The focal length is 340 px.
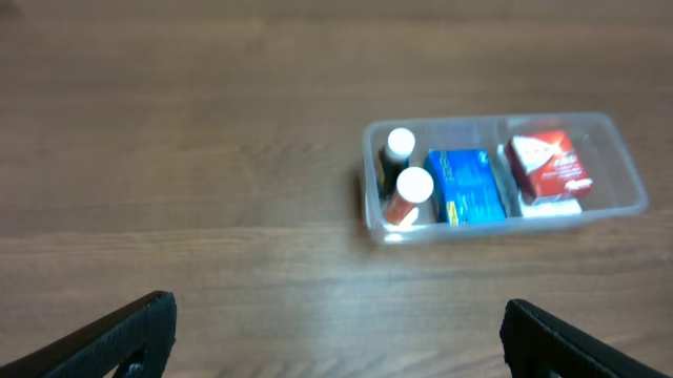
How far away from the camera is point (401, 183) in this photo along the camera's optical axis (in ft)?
1.070

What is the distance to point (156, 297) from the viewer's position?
88 mm

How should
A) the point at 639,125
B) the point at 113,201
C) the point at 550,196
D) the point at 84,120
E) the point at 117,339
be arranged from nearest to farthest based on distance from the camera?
the point at 117,339 → the point at 550,196 → the point at 113,201 → the point at 84,120 → the point at 639,125

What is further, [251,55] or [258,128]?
[251,55]

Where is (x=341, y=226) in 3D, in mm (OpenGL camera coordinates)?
(5, -47, -450)

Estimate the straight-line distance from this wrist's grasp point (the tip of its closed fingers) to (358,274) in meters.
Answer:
0.341

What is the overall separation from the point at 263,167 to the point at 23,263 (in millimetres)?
305

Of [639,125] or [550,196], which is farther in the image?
[639,125]

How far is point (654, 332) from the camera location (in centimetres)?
42.7

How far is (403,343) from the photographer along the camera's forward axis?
0.401 m

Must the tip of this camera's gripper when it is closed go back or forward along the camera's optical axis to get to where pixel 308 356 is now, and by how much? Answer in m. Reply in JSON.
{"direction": "forward", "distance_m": 0.293}

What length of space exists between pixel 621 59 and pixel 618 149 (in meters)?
0.316

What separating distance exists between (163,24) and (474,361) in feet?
2.203

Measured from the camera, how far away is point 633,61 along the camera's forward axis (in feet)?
1.977

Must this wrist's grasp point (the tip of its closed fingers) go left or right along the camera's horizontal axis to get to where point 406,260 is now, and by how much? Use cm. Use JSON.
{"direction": "right", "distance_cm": 8.9}

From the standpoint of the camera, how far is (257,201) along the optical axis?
0.454 m

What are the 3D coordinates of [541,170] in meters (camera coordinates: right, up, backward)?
(0.251, 0.024, -0.420)

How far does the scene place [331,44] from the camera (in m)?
0.566

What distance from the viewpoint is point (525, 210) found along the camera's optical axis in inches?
16.74

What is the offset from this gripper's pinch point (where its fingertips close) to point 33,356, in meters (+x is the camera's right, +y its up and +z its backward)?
(-0.053, 0.004, 0.036)

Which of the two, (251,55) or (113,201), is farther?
(251,55)

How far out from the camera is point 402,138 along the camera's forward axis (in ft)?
1.217

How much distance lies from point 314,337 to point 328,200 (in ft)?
0.565

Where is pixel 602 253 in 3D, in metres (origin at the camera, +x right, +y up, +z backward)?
(0.361, -0.086, -0.462)

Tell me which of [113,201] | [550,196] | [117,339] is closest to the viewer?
[117,339]

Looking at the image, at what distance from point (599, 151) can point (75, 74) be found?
74.3 centimetres

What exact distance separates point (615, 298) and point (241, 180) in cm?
51.7
